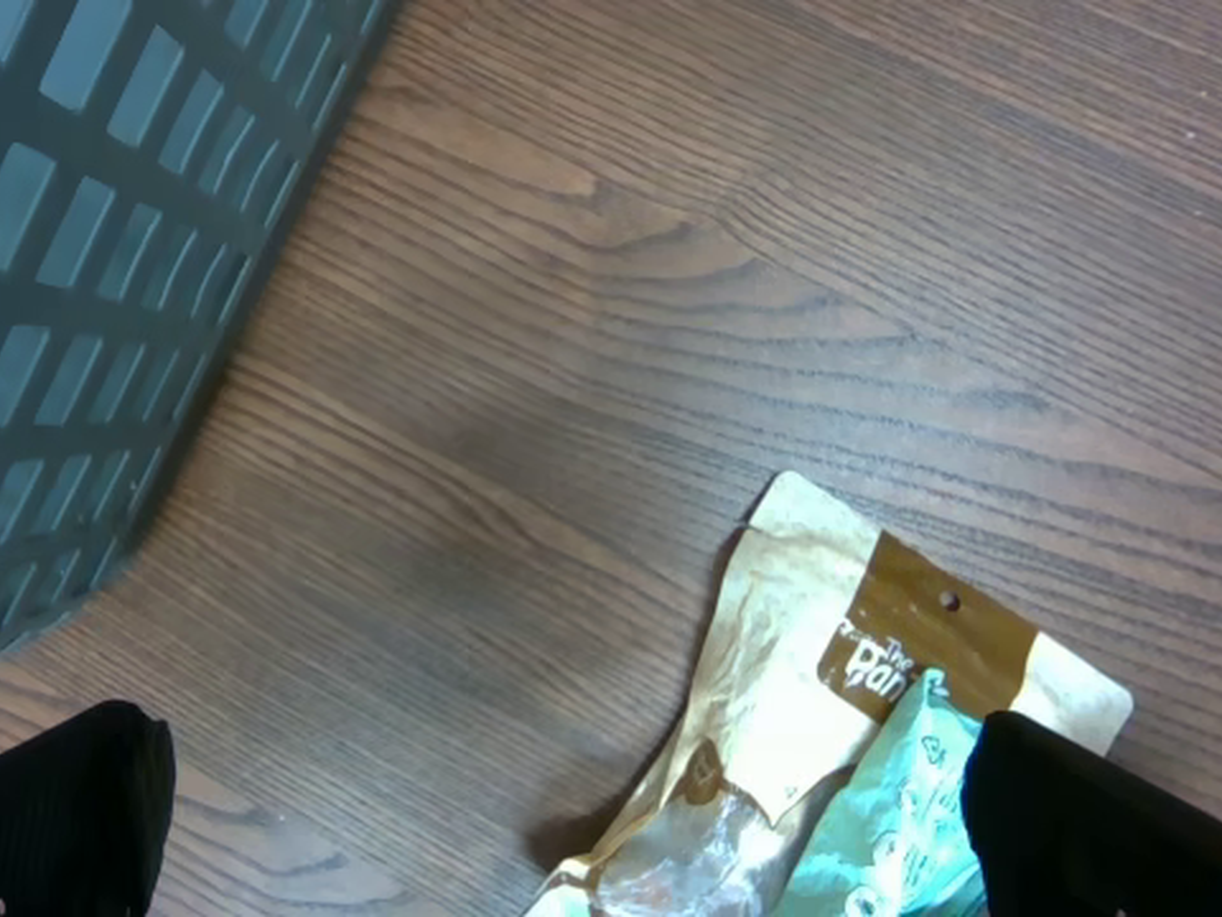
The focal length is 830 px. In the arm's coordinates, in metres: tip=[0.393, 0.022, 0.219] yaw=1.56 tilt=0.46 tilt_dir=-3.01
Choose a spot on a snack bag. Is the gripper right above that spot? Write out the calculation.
Snack bag: at (841, 615)
Going straight down, the gripper lands at: (590, 549)
Gap right in the picture ≈ 0.094 m
Gap up in the picture ≈ -0.023 m
Picture right, in the arm's axes = (cos(yaw), sin(yaw)) = (cos(1.56), sin(1.56)) = (0.011, 1.000)
Picture up, in the arm's axes = (-sin(yaw), cos(yaw)) = (-1.000, 0.011)
Move = gap right * picture right + gap up * picture up = 0.094 * (0.011, 1.000) + (-0.023) * (-1.000, 0.011) = (0.024, 0.094) m
New position = tip + move = (0.393, 0.022) + (0.024, 0.094) = (0.417, 0.116) m
Distance to move = sqrt(0.024^2 + 0.094^2) = 0.097 m
Lined up (within 0.02 m)? 0.097 >= 0.02, so no
